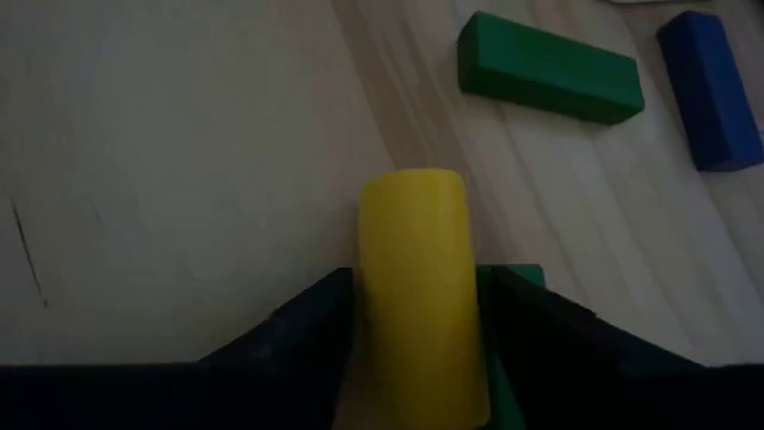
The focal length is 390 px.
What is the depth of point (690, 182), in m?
0.160
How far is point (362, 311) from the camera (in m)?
0.104
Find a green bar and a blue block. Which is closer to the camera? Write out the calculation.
Green bar: pixel (529, 67), depth: about 13.2 cm
Blue block: pixel (709, 93), depth: about 16.6 cm
Depths: 13.2 < 16.6
Answer: green bar
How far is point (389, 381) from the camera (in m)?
0.086
